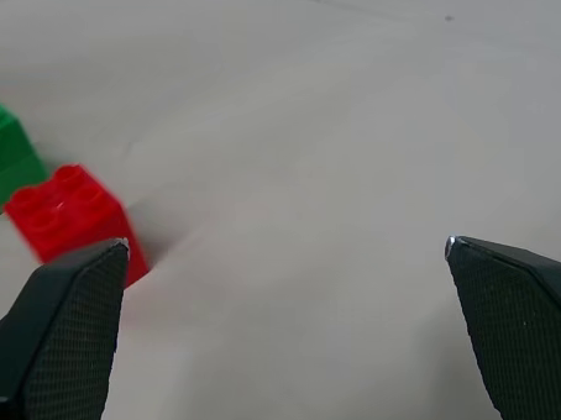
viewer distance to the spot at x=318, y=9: 312 mm
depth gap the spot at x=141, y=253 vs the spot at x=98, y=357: 88 mm
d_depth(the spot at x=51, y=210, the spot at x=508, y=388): 69 mm
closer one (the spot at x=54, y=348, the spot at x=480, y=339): the spot at x=54, y=348
